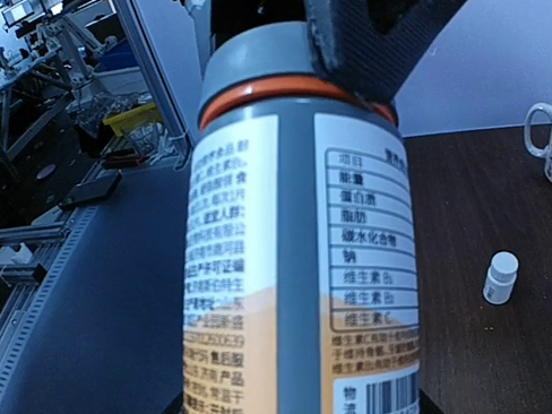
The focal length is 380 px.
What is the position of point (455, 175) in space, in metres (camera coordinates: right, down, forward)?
(0.272, -0.047, 0.540)

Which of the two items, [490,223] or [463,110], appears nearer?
[490,223]

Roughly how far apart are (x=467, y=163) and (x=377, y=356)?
1.887 feet

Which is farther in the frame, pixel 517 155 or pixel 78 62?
pixel 78 62

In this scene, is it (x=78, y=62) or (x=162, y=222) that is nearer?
(x=162, y=222)

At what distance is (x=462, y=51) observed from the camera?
1.905 feet

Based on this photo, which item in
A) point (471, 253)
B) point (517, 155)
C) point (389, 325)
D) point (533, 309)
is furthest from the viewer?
point (517, 155)

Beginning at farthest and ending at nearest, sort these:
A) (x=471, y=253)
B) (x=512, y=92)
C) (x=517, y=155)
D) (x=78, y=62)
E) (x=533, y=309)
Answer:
(x=78, y=62), (x=512, y=92), (x=517, y=155), (x=471, y=253), (x=533, y=309)

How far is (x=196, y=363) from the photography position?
0.220 ft

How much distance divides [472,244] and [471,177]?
0.445ft

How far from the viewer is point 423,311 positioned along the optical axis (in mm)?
396

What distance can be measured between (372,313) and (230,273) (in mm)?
26

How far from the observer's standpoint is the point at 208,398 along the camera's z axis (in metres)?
0.063

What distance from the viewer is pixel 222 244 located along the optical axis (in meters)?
0.068

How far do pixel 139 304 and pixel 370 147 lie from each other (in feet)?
1.676

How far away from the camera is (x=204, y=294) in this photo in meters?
0.068

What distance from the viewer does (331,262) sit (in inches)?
2.48

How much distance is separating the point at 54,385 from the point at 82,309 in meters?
0.132

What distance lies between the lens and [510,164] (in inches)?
20.62

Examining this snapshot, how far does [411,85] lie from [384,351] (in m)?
0.670

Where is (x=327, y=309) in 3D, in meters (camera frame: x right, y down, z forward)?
(0.008, 0.017, 0.061)

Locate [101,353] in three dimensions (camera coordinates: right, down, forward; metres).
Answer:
(-0.240, 0.199, 0.462)

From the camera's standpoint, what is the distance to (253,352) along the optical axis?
6.0 cm
